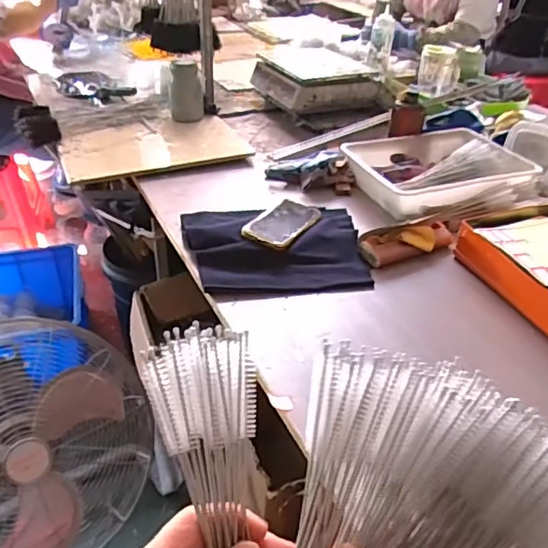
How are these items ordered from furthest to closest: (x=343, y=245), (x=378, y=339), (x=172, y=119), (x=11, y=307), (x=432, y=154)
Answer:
(x=11, y=307), (x=172, y=119), (x=432, y=154), (x=343, y=245), (x=378, y=339)

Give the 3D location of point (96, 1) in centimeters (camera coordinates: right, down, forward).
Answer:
(-62.2, -95.4, 189.6)

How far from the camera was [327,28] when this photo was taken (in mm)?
2025

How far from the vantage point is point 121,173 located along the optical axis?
1.10 metres

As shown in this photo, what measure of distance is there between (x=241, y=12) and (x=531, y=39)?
121.1cm

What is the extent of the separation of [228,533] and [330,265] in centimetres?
58.8

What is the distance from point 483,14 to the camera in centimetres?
186.5

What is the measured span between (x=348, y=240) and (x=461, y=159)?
1.098 feet

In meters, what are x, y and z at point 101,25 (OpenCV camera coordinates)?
(-0.605, -0.868, 1.896)

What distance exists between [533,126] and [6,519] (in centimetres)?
131.1

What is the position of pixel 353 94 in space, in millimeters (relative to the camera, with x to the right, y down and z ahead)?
(193, -434, 1312)

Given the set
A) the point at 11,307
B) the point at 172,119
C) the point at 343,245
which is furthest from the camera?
the point at 11,307

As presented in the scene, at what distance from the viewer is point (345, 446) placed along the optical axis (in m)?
0.31

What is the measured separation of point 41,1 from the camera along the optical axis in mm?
1483

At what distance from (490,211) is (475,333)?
28.7 cm

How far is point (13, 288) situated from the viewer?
1.57 metres

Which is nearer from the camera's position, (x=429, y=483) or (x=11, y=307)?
(x=429, y=483)

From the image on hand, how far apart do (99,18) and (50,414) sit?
58.15 inches

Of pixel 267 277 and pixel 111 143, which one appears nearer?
pixel 267 277

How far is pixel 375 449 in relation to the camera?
30.8 centimetres

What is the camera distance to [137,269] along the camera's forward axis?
4.543ft

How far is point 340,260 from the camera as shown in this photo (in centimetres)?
85.5

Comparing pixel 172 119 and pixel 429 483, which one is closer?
pixel 429 483
